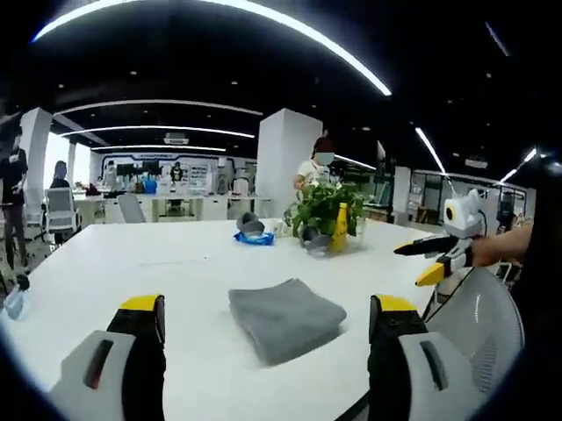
- Tell me if the yellow bottle at (340,230) is nearer to the camera than 1 metre.
- yes
- So which is further, the point at (309,73) or the potted plant at (326,208)? Answer in a sentence.
- It would be the point at (309,73).
- The point at (193,237) or the white table at (148,262): which one is farther away from the camera? Answer in a sentence.
- The point at (193,237) is farther.
- How far away from the viewer does the grey towel at (286,317) sit? Tell me briefly.
- Approximately 0.334 metres.
- how far away is the point at (232,143) from the camera in this shot
Answer in a sentence.
- I'd say 5.747 metres.
